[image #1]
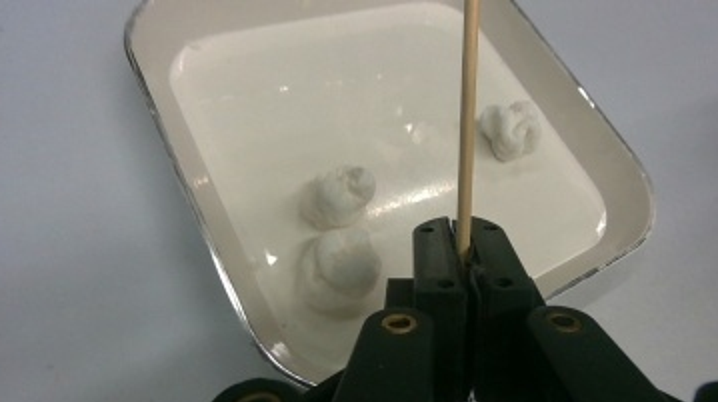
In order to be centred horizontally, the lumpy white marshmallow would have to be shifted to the left.
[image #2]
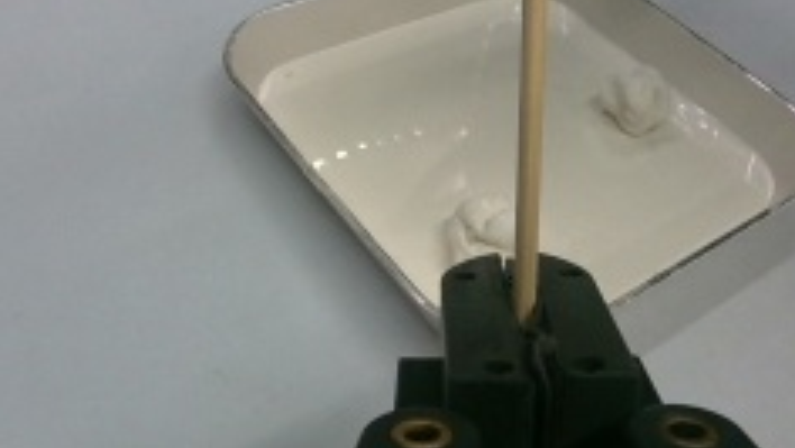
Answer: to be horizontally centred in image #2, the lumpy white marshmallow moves left.
